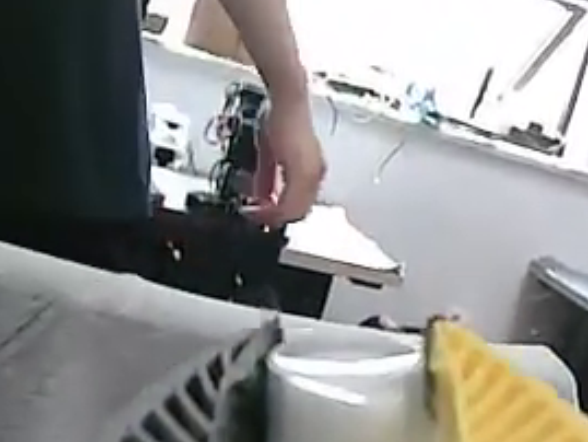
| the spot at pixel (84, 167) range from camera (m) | 0.87 |
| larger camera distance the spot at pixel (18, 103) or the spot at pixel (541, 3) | spot at pixel (541, 3) |
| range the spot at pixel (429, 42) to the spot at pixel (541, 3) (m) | 0.33 |
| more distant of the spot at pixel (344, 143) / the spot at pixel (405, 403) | spot at pixel (344, 143) |
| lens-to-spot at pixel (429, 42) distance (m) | 2.61 |
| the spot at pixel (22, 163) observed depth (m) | 0.85 |
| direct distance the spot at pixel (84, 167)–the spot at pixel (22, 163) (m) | 0.05 |
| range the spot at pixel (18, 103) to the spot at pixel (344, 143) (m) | 1.80 |
